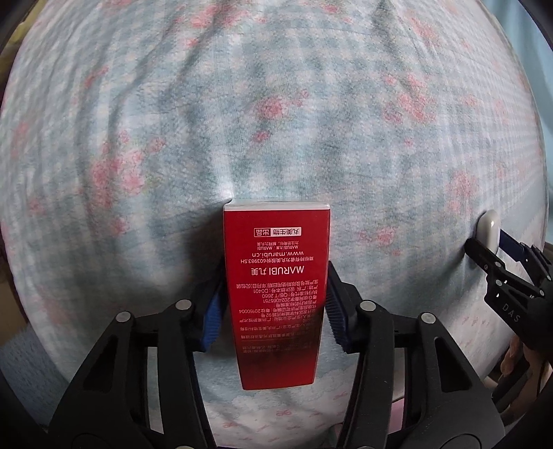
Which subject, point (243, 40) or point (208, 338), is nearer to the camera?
point (208, 338)

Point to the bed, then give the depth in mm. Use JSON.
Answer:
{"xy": [276, 121], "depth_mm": 107}

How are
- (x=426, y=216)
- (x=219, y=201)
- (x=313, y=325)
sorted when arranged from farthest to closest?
(x=426, y=216) → (x=219, y=201) → (x=313, y=325)

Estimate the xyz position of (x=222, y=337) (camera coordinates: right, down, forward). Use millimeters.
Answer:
(-35, 81, 117)

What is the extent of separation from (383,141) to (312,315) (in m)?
0.108

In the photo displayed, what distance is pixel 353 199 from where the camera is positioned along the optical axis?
0.119 m

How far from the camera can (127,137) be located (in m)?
0.094

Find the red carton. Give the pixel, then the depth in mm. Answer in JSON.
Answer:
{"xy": [276, 294], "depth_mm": 81}

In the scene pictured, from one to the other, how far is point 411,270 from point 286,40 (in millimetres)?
180

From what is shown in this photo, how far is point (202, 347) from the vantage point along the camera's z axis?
0.061m

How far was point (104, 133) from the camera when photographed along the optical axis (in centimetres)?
9.0

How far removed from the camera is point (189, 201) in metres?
0.105

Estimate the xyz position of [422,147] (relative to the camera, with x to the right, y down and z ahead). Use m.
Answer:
(0.104, -0.046, 0.122)

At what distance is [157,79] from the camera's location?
0.303 feet

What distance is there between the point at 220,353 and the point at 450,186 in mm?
215

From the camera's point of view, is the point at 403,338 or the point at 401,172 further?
the point at 401,172

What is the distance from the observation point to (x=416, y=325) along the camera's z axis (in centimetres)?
6.1

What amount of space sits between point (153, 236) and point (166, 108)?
7.1 cm

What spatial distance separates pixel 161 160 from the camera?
0.100 m
